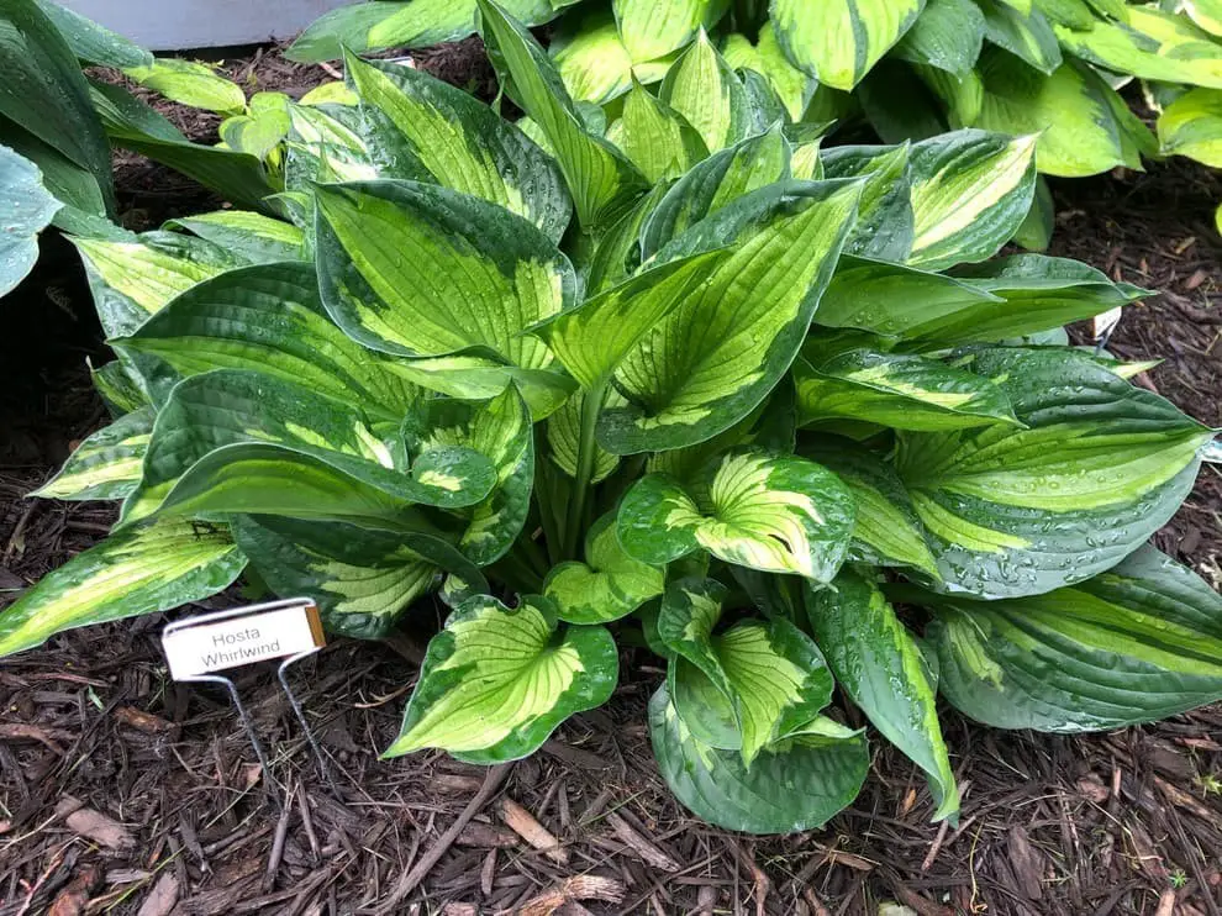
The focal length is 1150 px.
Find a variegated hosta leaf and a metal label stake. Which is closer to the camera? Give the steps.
Variegated hosta leaf: at (1049, 477), depth ≈ 68.8 cm
Metal label stake: at (243, 649), depth ≈ 61.7 cm
Compare the depths: 61.7 < 68.8
Closer to the camera: metal label stake
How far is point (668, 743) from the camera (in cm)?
68.8
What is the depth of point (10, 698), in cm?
75.0
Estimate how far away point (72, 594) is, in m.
0.659
